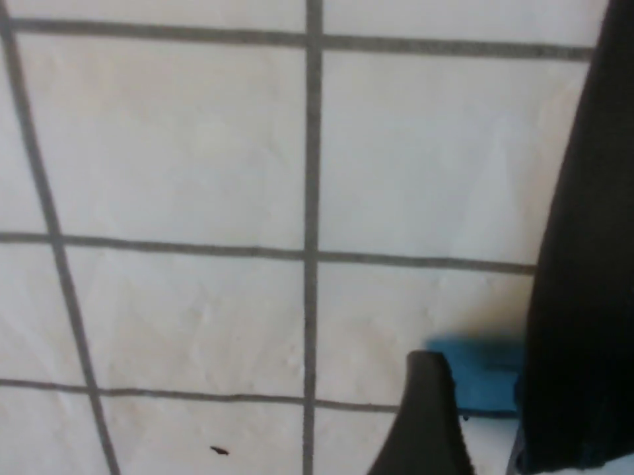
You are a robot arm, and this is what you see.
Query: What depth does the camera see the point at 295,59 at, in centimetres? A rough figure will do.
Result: around 10cm
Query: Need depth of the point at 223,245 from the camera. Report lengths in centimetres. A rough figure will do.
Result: around 12cm
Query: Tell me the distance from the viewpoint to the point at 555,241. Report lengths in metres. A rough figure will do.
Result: around 0.11m
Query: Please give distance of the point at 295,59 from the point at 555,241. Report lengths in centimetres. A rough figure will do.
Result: around 6cm
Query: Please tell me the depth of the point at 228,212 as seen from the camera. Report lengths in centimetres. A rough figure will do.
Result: around 11cm
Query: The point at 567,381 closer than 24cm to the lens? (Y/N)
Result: Y
